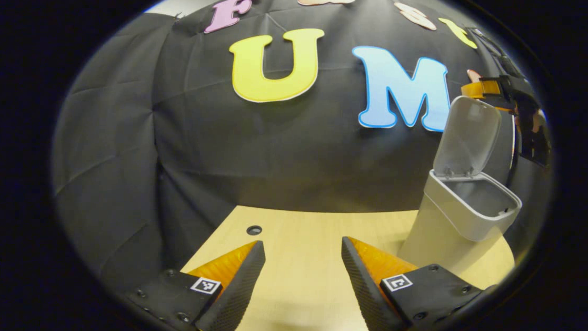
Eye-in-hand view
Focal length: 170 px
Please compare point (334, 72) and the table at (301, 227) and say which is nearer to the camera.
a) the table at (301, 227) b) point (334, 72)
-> b
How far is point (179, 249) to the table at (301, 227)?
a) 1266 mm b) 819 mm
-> b
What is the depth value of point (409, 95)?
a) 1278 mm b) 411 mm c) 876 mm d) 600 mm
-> b
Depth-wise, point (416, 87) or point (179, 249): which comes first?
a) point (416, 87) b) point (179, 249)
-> a
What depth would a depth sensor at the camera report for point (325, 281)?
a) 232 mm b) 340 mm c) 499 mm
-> b
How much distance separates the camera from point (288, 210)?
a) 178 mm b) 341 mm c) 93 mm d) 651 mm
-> d
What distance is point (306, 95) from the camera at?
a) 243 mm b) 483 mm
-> b
